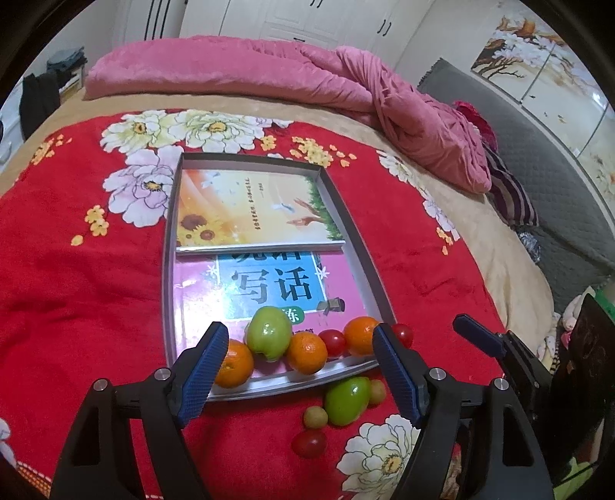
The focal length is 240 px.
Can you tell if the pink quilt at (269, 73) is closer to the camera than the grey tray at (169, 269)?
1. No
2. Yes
1
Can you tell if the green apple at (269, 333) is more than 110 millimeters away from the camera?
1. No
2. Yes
2
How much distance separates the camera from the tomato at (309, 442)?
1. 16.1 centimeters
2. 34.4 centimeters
1
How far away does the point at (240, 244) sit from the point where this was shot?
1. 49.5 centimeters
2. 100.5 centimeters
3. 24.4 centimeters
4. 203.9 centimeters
3
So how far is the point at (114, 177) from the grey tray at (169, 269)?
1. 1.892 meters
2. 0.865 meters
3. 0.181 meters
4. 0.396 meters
3
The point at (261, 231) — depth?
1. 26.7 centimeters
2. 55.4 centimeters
1
